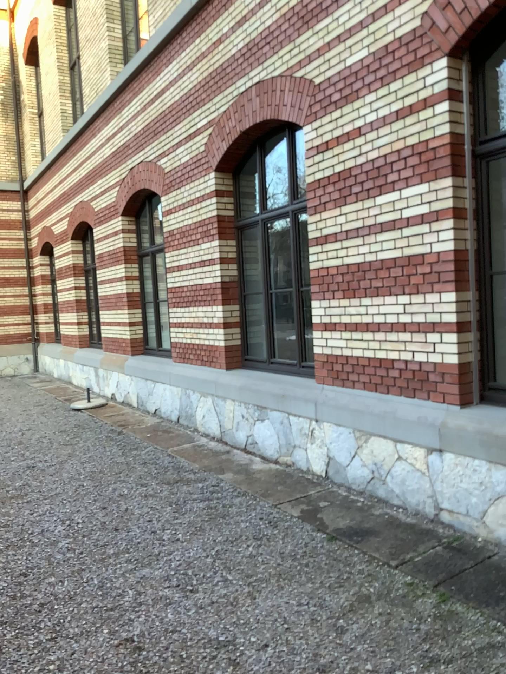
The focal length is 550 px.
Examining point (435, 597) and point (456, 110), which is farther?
point (456, 110)

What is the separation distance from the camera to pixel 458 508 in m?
3.73

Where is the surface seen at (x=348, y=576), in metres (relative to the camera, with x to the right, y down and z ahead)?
(0.56, 1.45, 3.24)

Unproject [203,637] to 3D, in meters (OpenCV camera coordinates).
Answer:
(-0.24, 1.51, 2.71)

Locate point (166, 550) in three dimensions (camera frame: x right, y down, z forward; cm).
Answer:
(-57, 148, 370)

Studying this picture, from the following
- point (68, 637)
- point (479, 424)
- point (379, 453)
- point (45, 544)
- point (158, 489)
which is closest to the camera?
point (68, 637)

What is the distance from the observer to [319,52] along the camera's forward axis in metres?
4.65

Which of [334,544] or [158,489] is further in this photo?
[158,489]

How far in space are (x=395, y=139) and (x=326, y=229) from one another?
988 mm

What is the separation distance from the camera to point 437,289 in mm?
3895

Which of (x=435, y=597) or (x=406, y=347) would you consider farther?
(x=406, y=347)

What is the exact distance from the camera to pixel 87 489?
5.00m

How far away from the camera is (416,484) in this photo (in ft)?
13.2

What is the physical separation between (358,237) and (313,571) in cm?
254

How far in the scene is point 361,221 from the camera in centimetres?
444

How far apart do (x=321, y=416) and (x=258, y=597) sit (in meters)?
2.07

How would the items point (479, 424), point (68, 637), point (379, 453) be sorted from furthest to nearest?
1. point (379, 453)
2. point (479, 424)
3. point (68, 637)

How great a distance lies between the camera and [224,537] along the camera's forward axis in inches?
151

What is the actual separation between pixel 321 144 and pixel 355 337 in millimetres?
1684

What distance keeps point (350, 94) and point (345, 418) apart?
104 inches

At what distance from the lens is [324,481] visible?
189 inches

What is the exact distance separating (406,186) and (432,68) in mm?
793

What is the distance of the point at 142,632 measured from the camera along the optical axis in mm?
2799
